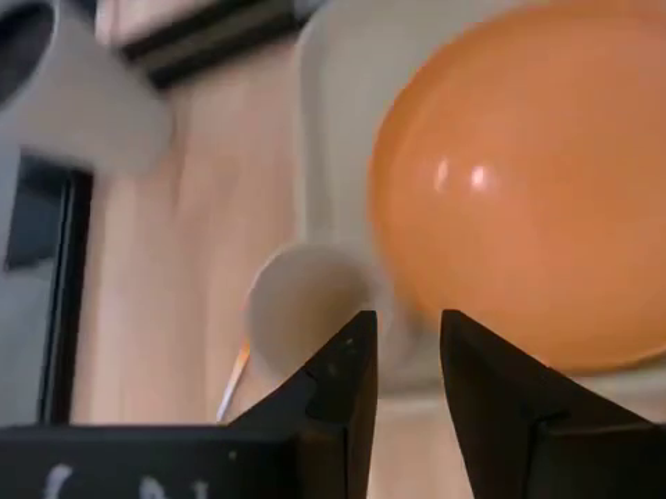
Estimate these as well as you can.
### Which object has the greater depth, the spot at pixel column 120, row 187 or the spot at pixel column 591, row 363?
the spot at pixel column 120, row 187

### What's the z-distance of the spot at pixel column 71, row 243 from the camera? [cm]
49.1 centimeters

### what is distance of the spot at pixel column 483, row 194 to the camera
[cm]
30.3 centimeters

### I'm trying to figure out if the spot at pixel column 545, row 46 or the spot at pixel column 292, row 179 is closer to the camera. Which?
the spot at pixel column 545, row 46

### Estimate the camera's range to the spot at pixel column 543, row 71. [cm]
29.4 centimeters

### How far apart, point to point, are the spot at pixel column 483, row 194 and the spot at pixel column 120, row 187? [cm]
38.4 centimeters

